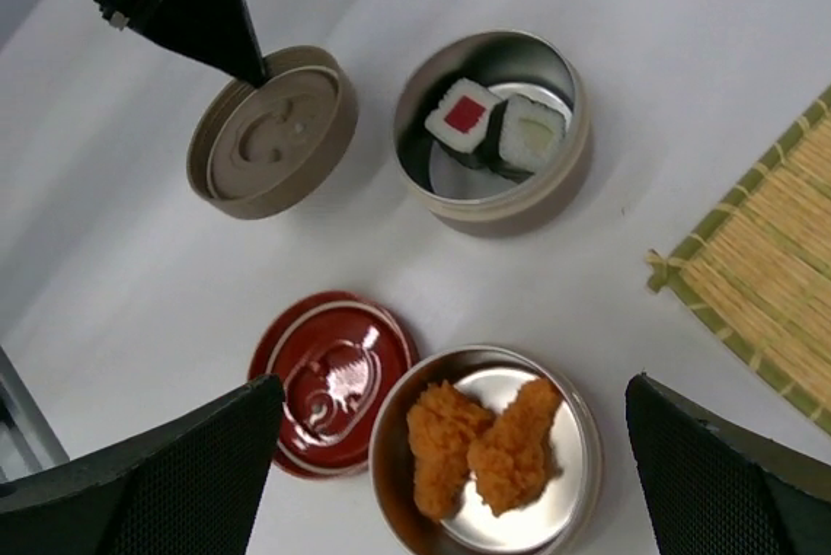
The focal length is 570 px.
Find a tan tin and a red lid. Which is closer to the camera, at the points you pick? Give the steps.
Tan tin: pixel (566, 172), depth ≈ 30.8 cm
Red lid: pixel (332, 379), depth ≈ 36.2 cm
Compare the depths: 30.8 < 36.2
Answer: tan tin
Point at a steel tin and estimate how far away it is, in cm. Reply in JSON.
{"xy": [585, 497], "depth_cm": 25.6}
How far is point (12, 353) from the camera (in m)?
0.473
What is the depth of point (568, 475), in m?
0.298
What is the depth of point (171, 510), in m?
0.092
